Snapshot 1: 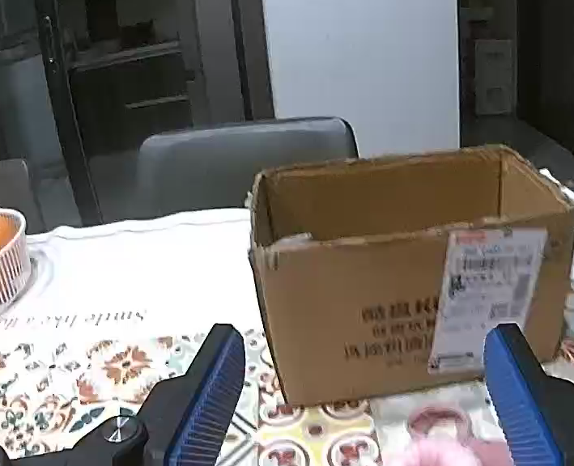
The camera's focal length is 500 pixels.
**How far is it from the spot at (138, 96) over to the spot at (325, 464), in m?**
3.390 m

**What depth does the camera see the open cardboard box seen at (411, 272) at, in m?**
0.321 m or so.

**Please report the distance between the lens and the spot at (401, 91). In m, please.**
Around 1.459 m.

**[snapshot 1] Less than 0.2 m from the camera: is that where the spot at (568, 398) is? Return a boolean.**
true

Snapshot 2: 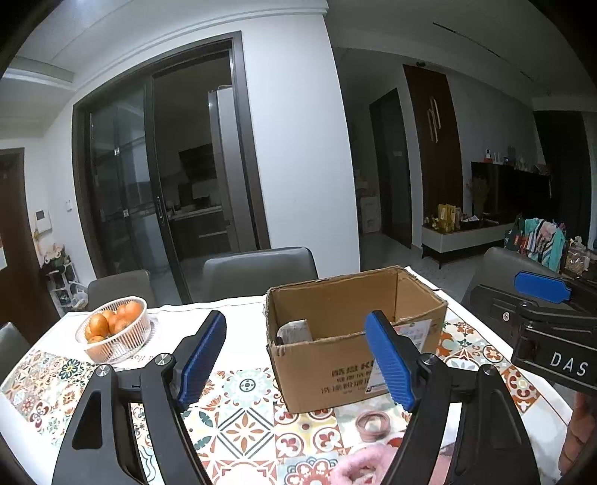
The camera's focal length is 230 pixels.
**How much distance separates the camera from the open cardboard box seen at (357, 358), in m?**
Its depth is about 0.246 m.

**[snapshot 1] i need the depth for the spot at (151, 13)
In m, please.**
About 3.317 m.

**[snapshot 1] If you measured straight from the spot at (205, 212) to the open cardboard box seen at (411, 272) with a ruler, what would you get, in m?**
I'd say 0.483 m.

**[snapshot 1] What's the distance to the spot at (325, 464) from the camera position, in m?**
It's 0.333 m away.

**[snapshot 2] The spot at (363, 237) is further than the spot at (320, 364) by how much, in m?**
My estimate is 3.174 m.

